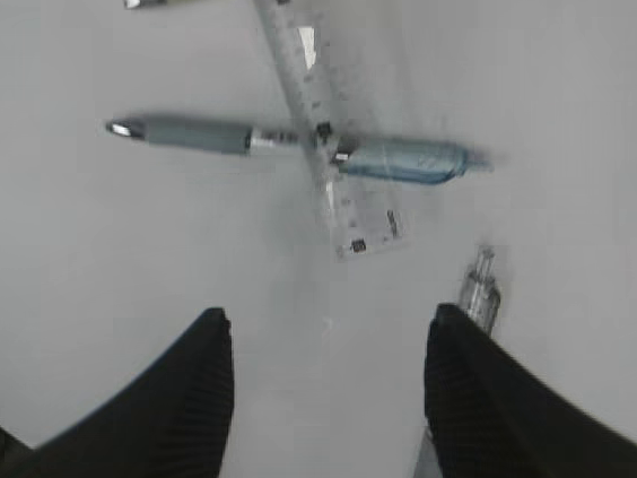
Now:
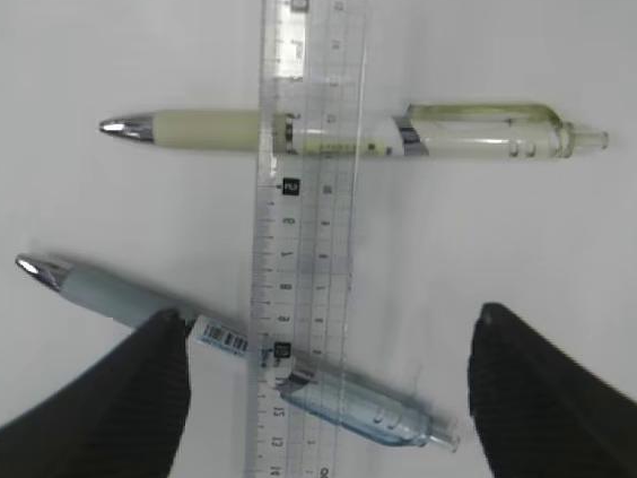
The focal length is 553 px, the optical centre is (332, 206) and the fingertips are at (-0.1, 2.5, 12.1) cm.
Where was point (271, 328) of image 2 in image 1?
[310, 114]
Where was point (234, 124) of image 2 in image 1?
out of view
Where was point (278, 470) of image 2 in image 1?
[354, 223]
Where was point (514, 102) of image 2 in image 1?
out of view
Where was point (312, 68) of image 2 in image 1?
out of view
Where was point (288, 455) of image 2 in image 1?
[358, 210]
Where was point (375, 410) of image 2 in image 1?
[416, 157]
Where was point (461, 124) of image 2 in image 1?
out of view
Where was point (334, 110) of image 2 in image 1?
out of view
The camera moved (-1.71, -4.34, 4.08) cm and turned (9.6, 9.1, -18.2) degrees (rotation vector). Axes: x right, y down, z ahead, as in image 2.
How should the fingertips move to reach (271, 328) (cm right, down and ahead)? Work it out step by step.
Match in image 1: (310, 114)
Lens distortion: small
Without the rotation = (310, 114) rotated by (-9.6, -9.1, 18.2) degrees = (239, 189)
Disparity in y = 189 - 328 = -139 px
Pixels from centre = 189 - 206 = -17 px
Depth = (focal length * move down - pixels from centre * move ahead) / disparity = (553 * (-4.34) - (-17) * 4.08) / (-139) = (-2400.02 - (-69.36)) / (-139) = -2330.66 / (-139) = 16.8 cm
Right of the camera = (x - centre x) * depth / focal length = (271 - 332) * 16.8 / 553 = -1.9 cm
Down from the camera = (y - centre y) * depth / focal length = (328 - 206) * 16.8 / 553 = 3.7 cm
Offset = (right, down, depth) - fingertips = (-1.9, 3.7, 16.8) - (-0.1, 2.5, 12.1) = (-1.8, 1.2, 4.7) cm
If I closed now, would that point be between the fingertips? no
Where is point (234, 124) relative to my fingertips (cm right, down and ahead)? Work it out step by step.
Match in image 1: out of view, so can't triangulate
Estimated depth ≈ 16.1 cm
Right of the camera = (x - centre x) * depth / focal length = (234 - 332) * 16.1 / 553 = -2.9 cm
Down from the camera = (y - centre y) * depth / focal length = (124 - 206) * 16.1 / 553 = -2.4 cm
Offset = (right, down, depth) - fingertips = (-2.9, -2.4, 16.1) - (-0.1, 2.5, 12.1) = (-2.8, -4.9, 4.0) cm
If I closed now, would that point be between the fingertips? no
